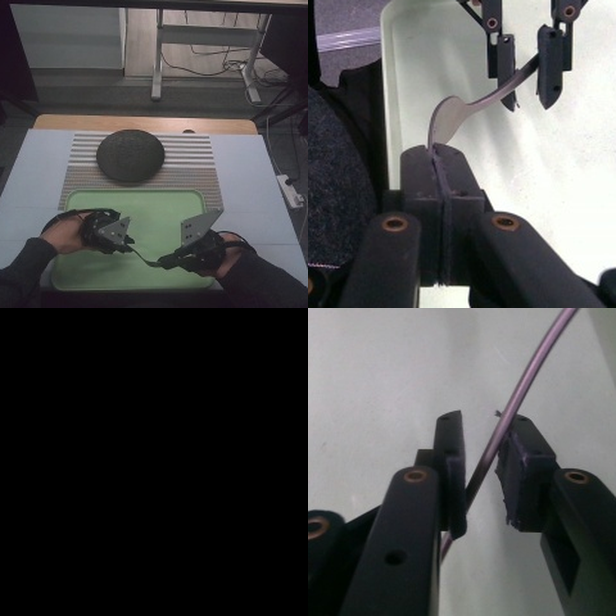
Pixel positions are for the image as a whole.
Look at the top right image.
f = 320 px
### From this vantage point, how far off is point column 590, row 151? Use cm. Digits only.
23.2

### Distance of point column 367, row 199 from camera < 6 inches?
no

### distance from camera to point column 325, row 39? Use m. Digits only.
1.216

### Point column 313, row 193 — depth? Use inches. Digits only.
7.6

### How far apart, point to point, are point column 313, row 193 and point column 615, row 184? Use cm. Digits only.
19.0

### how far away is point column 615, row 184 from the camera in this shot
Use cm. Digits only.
22.0

